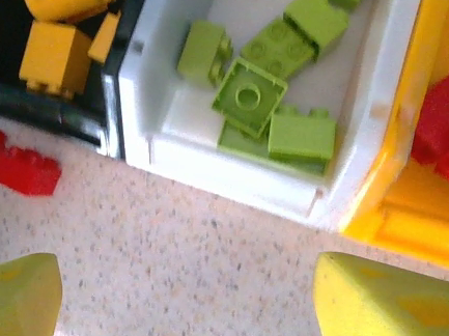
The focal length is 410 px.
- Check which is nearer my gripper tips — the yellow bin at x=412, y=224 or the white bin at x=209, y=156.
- the white bin
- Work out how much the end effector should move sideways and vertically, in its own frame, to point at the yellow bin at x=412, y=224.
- right 0.107 m; down 0.053 m
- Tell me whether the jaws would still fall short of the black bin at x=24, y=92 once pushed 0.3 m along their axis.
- no
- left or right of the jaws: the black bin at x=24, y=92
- left
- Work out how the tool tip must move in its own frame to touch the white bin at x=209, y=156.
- right 0.014 m; down 0.038 m; forward 0.117 m
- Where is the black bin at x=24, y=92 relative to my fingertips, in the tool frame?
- left 0.097 m; down 0.020 m; forward 0.162 m
